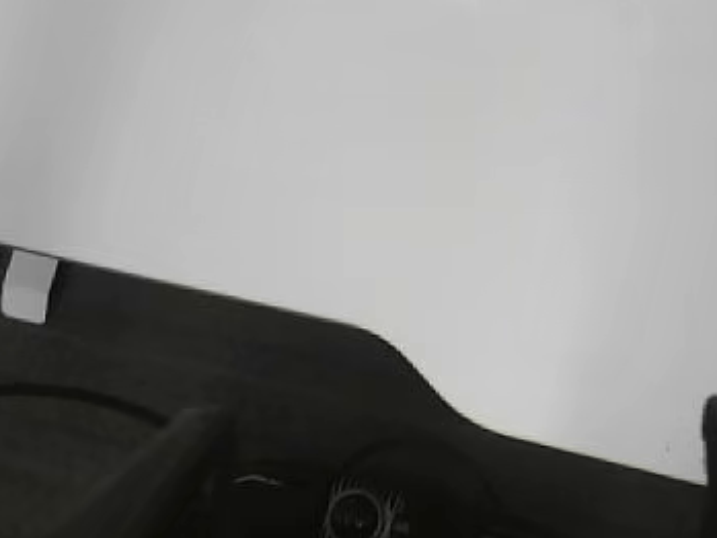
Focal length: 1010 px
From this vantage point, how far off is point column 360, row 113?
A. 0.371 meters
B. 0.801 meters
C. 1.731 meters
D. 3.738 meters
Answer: A
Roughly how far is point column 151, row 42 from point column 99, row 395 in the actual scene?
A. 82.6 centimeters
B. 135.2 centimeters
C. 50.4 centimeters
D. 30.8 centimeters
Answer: A
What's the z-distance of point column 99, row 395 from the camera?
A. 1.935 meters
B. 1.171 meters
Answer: B
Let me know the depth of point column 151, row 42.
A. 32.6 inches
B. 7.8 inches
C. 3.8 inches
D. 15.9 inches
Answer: D
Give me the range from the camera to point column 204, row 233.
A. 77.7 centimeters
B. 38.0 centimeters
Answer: B
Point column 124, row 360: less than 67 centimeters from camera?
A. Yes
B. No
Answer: B
